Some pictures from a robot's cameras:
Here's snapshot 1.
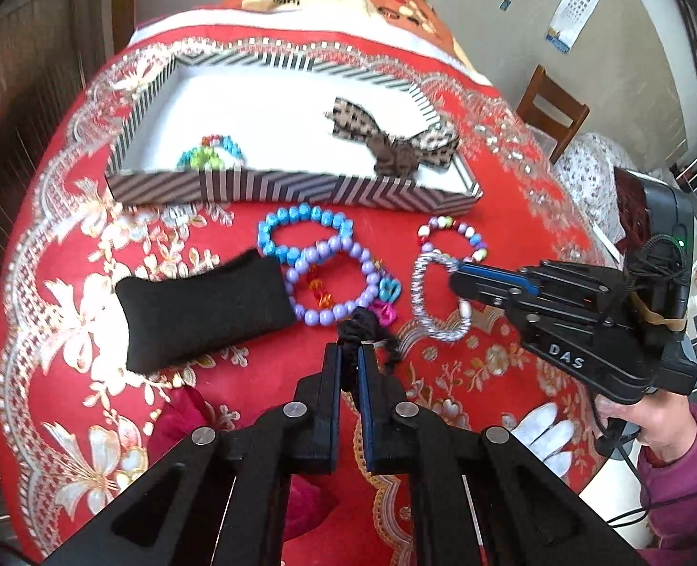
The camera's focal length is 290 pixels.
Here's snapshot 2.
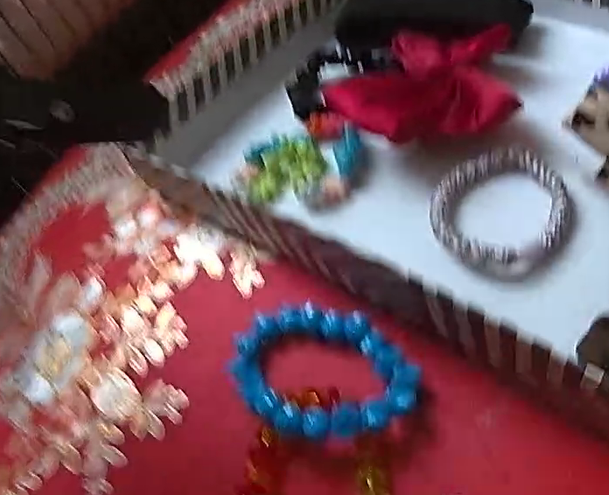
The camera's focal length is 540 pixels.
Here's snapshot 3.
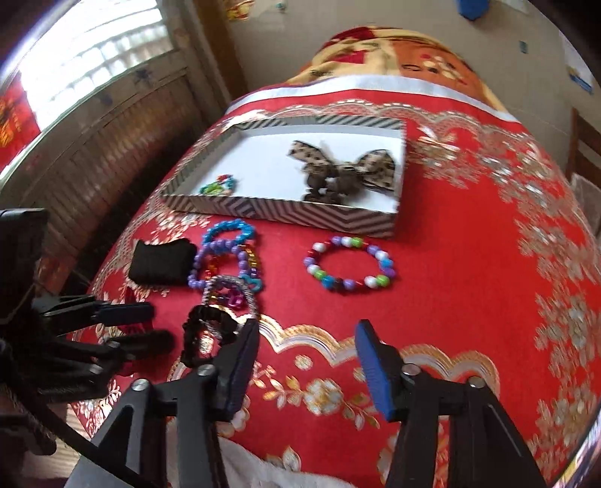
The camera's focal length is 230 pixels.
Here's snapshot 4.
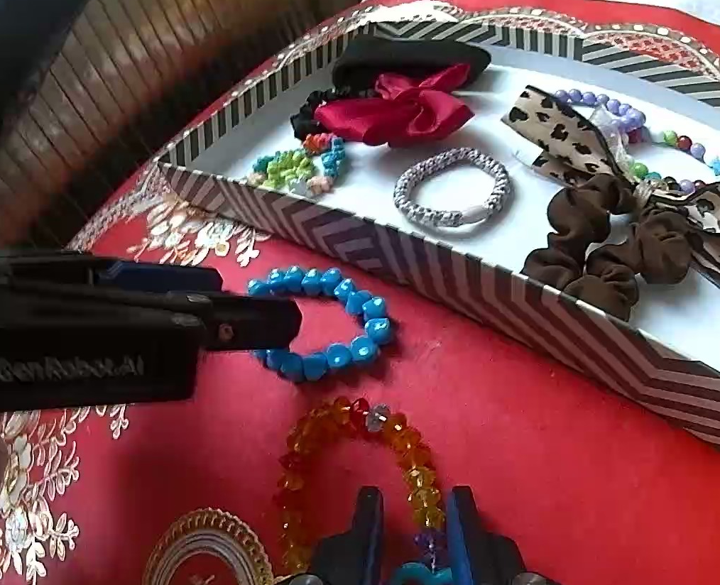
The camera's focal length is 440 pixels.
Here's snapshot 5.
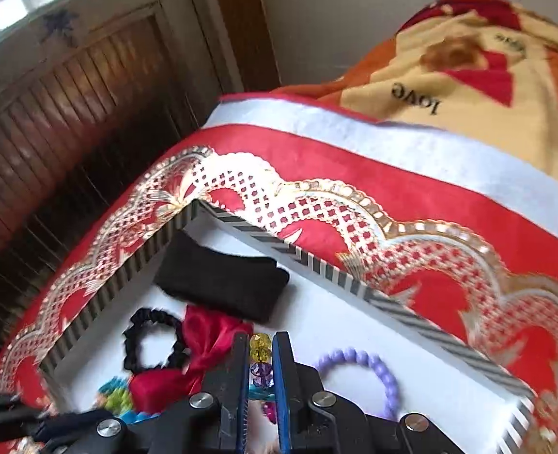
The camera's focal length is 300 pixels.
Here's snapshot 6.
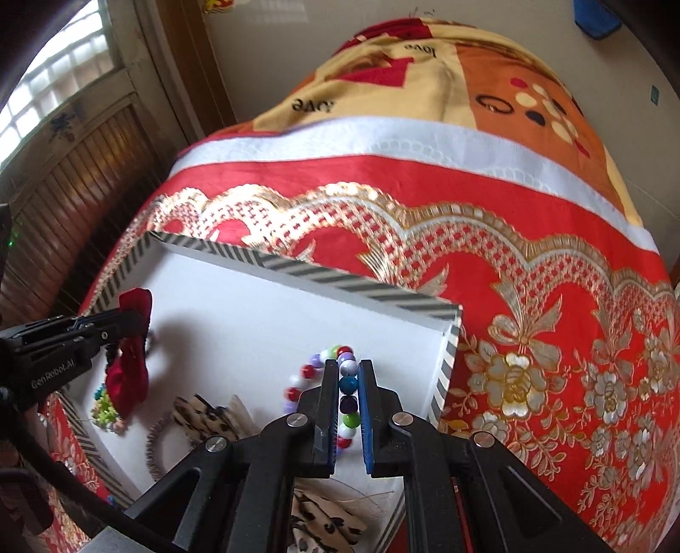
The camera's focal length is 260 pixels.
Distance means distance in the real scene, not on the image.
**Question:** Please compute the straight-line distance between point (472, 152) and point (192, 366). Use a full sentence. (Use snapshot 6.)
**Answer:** The distance from point (472, 152) to point (192, 366) is 298 mm.

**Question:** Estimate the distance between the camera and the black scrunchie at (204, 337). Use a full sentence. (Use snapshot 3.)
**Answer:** Seen from the camera, the black scrunchie at (204, 337) lies at a depth of 193 mm.

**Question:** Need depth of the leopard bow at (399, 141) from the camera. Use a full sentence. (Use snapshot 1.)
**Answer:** Seen from the camera, the leopard bow at (399, 141) lies at a depth of 281 mm.

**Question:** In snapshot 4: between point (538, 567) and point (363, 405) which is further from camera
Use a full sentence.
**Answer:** Of point (538, 567) and point (363, 405), the one with the larger depth is point (363, 405).

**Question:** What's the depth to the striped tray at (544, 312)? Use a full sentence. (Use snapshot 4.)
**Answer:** The range from the camera to the striped tray at (544, 312) is 121 mm.

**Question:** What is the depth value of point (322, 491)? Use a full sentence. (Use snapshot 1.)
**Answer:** The camera is separated from point (322, 491) by 123 mm.

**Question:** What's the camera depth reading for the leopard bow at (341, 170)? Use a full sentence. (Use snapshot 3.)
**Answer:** Looking through the camera, the leopard bow at (341, 170) is about 253 mm away.

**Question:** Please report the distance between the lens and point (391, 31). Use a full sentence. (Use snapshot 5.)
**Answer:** Relative to the camera, point (391, 31) sits at a depth of 438 mm.

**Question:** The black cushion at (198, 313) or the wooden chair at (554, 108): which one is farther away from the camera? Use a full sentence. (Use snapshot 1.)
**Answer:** As for the black cushion at (198, 313) and the wooden chair at (554, 108), the farther away is the wooden chair.

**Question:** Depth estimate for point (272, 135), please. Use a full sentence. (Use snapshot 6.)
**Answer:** Point (272, 135) has a depth from the camera of 255 mm.

